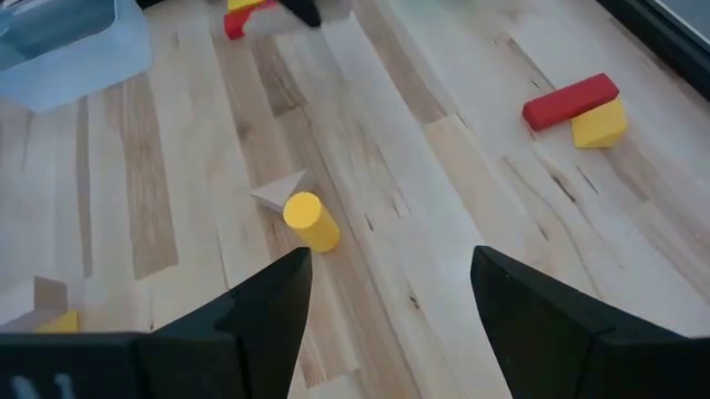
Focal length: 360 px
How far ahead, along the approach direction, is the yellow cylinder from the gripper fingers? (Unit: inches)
5.9 inches.
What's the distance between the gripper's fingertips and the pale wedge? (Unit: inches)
8.9 inches.
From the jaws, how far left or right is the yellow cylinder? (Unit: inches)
1.8 inches left.
